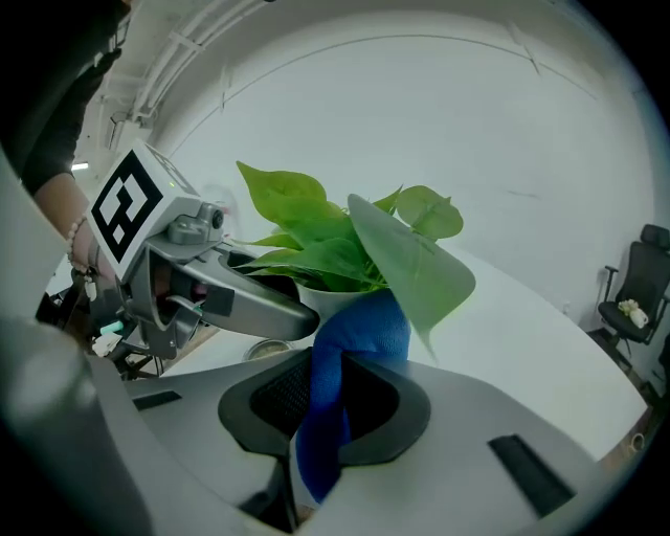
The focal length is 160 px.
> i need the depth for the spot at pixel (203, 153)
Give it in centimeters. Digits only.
101.4
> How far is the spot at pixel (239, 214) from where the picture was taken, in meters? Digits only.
1.073
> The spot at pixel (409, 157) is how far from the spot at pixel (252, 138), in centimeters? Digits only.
101.1
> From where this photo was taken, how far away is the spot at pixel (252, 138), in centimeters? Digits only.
84.2
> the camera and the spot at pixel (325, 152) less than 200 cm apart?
yes
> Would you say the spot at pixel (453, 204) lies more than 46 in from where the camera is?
no
